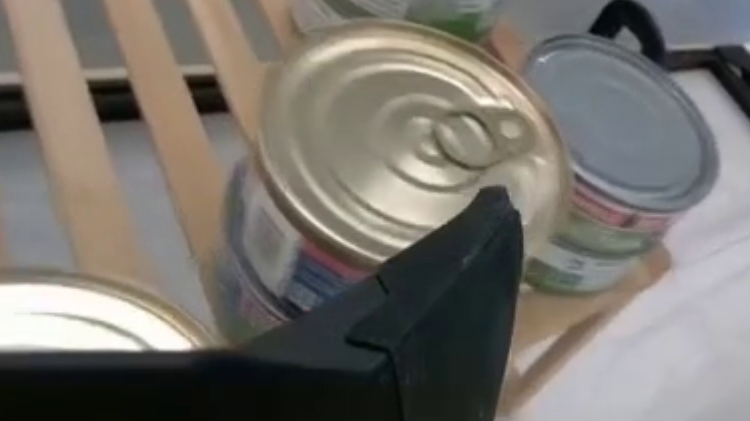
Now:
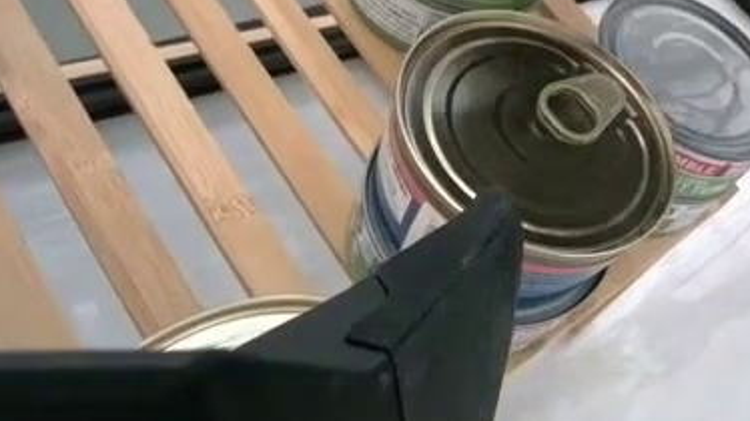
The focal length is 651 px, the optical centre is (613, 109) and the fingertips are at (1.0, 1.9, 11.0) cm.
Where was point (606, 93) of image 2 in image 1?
[507, 116]
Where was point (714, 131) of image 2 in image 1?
[632, 178]
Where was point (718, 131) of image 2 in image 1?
[637, 179]
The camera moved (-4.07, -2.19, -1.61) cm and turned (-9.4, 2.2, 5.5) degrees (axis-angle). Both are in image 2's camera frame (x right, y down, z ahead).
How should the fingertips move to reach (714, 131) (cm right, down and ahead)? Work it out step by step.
In image 1: (632, 178)
Lens distortion: small
Without the rotation = (632, 178) rotated by (9.4, -2.2, -5.5) degrees = (608, 70)
Parallax in x = 608 - 714 = -106 px
Pixels from centre = 608 - 613 = -5 px
Depth = (focal length * move right - pixels from centre * move ahead) / parallax = (651 * (-4.07) - (-5) * (-1.61)) / (-106) = (-2649.57 - 8.05) / (-106) = -2657.62 / (-106) = 25.1 cm
Right of the camera = (x - centre x) * depth / focal length = (714 - 613) * 25.1 / 651 = 3.9 cm
Down from the camera = (y - centre y) * depth / focal length = (131 - 109) * 25.1 / 651 = 0.8 cm
Offset = (right, down, depth) - fingertips = (3.9, 0.8, 25.1) - (1.0, 1.9, 11.0) = (2.9, -1.1, 14.1) cm
Between the fingers? no
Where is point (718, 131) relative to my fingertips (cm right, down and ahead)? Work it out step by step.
In image 1: (637, 179)
Lens distortion: small
Without the rotation = (637, 179) rotated by (9.4, -2.2, -5.5) degrees = (613, 71)
Parallax in x = 613 - 718 = -105 px
Pixels from centre = 613 - 613 = 0 px
Depth = (focal length * move right - pixels from centre * move ahead) / parallax = (651 * (-4.07) - 0 * (-1.61)) / (-105) = (-2649.57 - 0) / (-105) = -2649.57 / (-105) = 25.2 cm
Right of the camera = (x - centre x) * depth / focal length = (718 - 613) * 25.2 / 651 = 4.1 cm
Down from the camera = (y - centre y) * depth / focal length = (131 - 109) * 25.2 / 651 = 0.9 cm
Offset = (right, down, depth) - fingertips = (4.1, 0.9, 25.2) - (1.0, 1.9, 11.0) = (3.1, -1.0, 14.2) cm
Between the fingers? no
